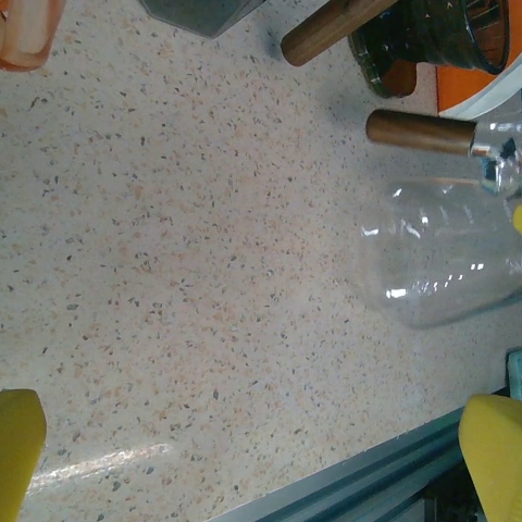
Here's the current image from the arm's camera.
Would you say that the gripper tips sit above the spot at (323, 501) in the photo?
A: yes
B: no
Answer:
A
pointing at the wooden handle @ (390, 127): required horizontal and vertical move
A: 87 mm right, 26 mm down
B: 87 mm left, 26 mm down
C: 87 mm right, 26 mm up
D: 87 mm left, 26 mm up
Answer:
C
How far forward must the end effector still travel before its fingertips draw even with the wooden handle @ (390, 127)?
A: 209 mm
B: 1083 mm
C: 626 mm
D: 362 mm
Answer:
A
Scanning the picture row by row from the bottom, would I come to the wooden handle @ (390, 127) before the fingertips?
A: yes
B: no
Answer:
B
